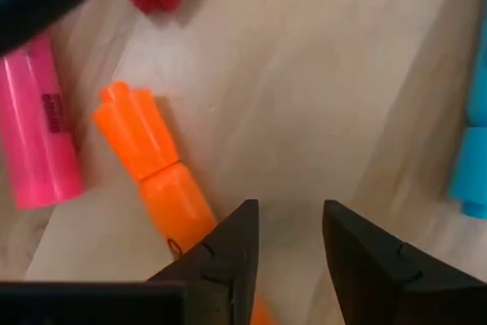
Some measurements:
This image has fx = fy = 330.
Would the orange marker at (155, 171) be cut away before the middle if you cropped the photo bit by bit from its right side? no
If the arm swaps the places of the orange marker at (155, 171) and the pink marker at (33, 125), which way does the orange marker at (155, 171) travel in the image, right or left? left
